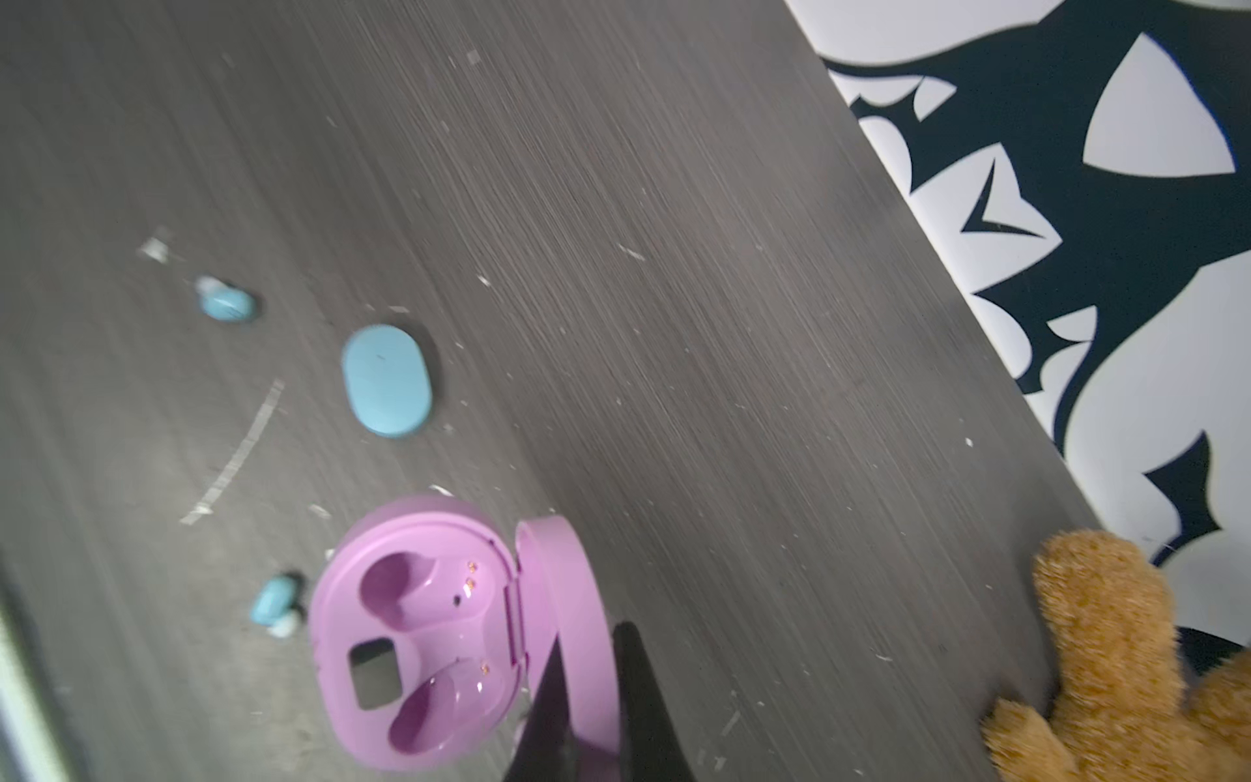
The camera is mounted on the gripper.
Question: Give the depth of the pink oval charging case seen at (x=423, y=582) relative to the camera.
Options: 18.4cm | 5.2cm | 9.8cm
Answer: 9.8cm

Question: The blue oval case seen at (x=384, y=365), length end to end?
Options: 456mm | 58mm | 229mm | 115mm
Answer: 58mm

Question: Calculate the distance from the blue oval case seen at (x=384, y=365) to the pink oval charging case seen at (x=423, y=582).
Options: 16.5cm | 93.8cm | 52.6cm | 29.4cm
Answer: 16.5cm

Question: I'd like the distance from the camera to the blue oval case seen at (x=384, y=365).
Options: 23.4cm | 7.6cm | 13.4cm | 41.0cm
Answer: 23.4cm

